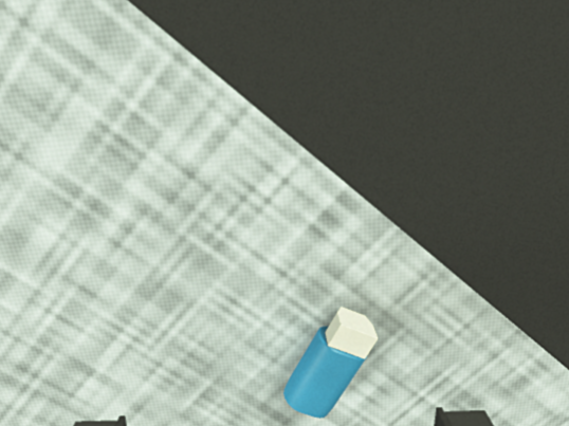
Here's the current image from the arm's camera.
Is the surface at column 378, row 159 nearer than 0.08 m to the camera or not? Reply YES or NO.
NO
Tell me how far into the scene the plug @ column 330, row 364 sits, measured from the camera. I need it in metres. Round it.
0.18
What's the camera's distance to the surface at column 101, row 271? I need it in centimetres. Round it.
18
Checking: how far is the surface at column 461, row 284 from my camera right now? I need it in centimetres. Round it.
19
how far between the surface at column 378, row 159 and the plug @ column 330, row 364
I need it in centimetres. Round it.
9
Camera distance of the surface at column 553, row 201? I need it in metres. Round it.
0.18
